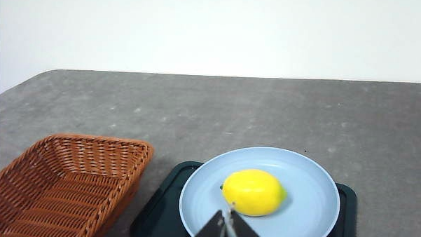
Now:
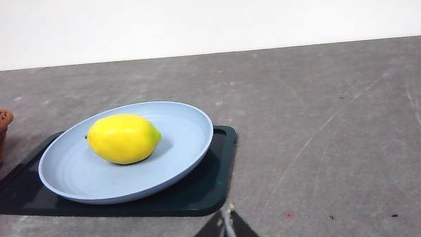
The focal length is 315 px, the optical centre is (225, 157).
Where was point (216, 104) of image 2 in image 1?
[329, 150]
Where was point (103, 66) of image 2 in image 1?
[209, 80]
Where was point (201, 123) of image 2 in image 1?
[323, 183]
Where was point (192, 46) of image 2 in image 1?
[298, 70]
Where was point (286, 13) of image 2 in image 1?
[408, 49]
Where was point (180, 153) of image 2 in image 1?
[301, 213]
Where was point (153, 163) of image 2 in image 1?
[276, 219]
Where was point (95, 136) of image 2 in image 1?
[231, 190]
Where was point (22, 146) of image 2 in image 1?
[151, 169]
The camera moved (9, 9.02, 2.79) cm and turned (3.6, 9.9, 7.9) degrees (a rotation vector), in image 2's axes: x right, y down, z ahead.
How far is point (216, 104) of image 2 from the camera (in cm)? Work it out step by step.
In image 1: (329, 150)
Lens distortion: small
Corrected for the turn = (329, 150) rotated by (-3.6, -9.9, -7.9) degrees = (271, 160)
Disparity in y = 160 − 104 = 56 px
Pixels from centre = 160 − 157 = 3 px
Depth = (focal length × move down − pixels from centre × move ahead) / disparity = (315 × 9.02 − 3 × 2.79) / 56 = (2841.3 − 8.37) / 56 = 2832.93 / 56 = 50.6 cm
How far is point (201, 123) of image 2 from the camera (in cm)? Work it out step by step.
In image 1: (323, 183)
Lens distortion: small
Corrected for the turn = (323, 183) rotated by (-3.6, -9.9, -7.9) degrees = (270, 192)
Disparity in x = 270 − 201 = 69 px
Pixels from centre = 270 − 225 = 45 px
Depth = (focal length × move right − pixels from centre × move ahead) / disparity = (315 × 9 − 45 × 2.79) / 69 = (2835 − 125.55) / 69 = 2709.45 / 69 = 39.3 cm
